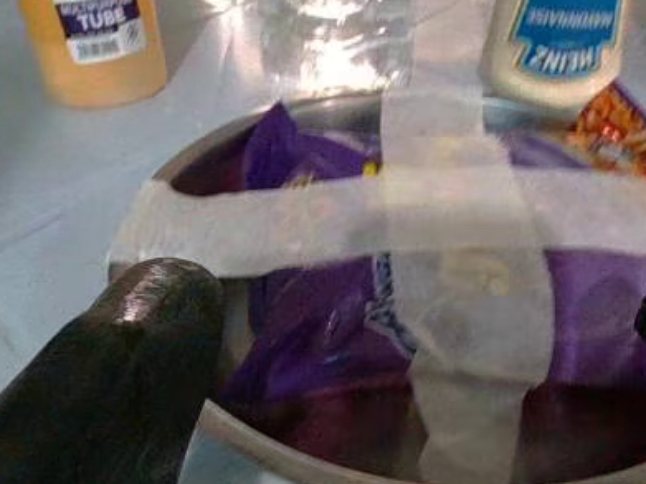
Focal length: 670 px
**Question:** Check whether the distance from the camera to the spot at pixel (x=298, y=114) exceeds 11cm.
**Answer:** yes

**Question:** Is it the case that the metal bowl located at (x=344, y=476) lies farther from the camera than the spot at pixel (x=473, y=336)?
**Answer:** no

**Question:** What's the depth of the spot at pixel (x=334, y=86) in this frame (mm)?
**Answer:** 270mm

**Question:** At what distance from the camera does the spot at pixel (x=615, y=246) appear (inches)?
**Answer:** 5.9in

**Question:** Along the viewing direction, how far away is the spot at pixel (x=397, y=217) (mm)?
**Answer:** 160mm

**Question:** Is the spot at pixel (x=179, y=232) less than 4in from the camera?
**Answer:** no

